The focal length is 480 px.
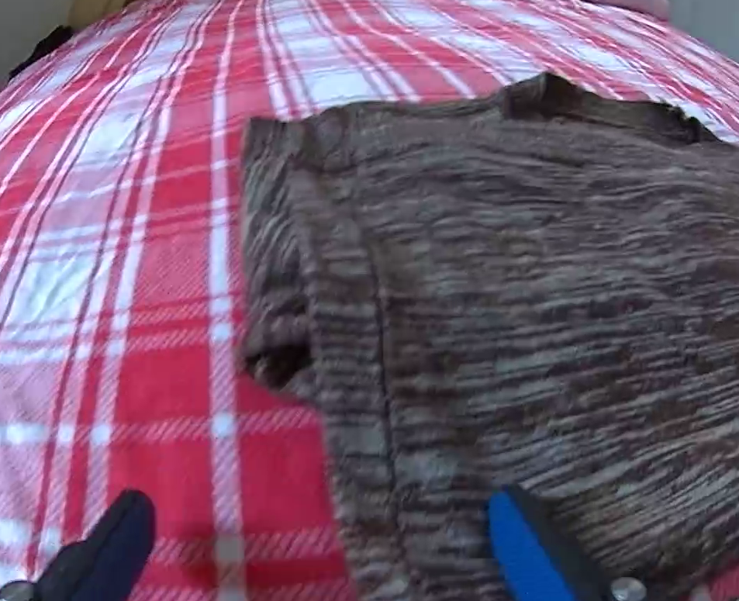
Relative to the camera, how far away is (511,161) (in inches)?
8.43

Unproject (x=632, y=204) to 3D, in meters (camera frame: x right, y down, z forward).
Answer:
(0.123, -0.048, 0.194)

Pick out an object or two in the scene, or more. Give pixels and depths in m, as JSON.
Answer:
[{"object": "brown marled knit sweater", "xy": [578, 303], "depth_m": 0.149}]

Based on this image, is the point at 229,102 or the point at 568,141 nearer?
the point at 568,141

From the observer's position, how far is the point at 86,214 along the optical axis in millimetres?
209

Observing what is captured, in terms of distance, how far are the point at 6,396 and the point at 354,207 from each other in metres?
0.147

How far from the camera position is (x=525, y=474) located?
106 mm

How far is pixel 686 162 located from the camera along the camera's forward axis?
0.228m

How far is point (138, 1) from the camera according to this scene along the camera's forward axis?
1107 mm

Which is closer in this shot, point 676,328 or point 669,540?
point 669,540

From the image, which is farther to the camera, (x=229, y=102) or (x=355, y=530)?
(x=229, y=102)

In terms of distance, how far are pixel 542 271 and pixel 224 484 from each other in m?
0.123

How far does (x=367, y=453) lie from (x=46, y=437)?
9.8cm

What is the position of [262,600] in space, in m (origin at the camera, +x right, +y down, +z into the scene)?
(-0.022, 0.065, 0.086)

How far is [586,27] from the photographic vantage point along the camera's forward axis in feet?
1.845

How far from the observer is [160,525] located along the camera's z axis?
0.099 m

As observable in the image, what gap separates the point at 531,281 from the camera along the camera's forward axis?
6.09 inches

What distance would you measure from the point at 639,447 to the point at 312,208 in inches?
5.40
